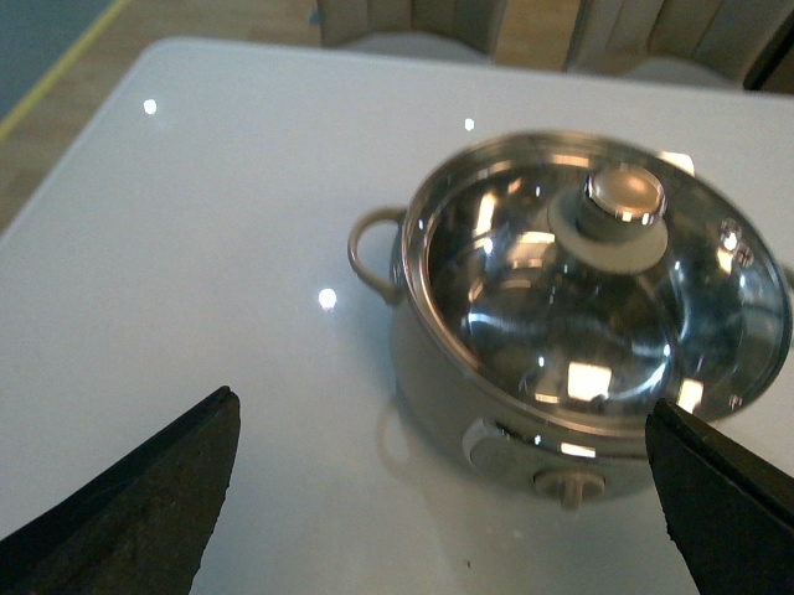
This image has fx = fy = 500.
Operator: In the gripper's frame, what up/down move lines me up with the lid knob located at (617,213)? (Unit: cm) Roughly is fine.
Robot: Down by 2 cm
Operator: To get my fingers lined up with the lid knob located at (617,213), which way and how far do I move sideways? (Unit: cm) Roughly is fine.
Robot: Right by 11 cm
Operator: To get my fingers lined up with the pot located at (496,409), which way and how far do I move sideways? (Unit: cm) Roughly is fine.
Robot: Right by 4 cm
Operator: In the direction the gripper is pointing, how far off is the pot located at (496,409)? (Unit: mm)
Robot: 112 mm
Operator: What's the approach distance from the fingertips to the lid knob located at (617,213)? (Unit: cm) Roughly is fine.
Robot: 18 cm
